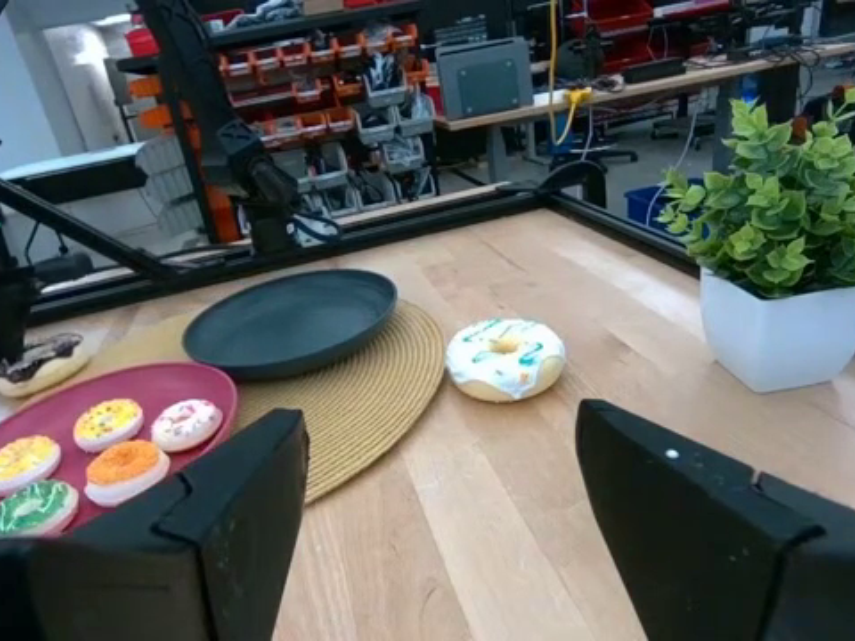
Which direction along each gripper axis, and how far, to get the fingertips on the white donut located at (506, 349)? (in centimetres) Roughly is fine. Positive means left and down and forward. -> -7, 10, 27
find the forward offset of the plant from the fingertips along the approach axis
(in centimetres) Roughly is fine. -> 21
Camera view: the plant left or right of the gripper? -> right
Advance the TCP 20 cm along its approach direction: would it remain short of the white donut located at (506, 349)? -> Yes.
